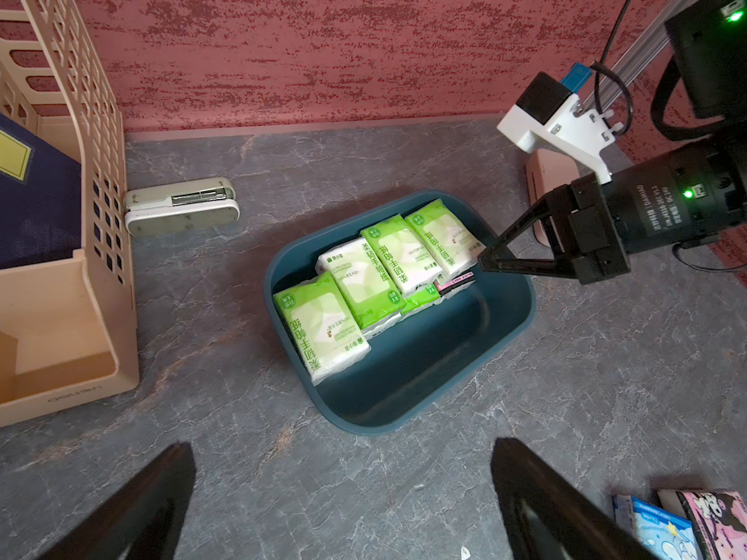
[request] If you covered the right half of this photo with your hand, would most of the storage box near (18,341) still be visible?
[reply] Yes.
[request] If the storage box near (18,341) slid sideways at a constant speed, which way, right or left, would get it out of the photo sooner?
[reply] Left.
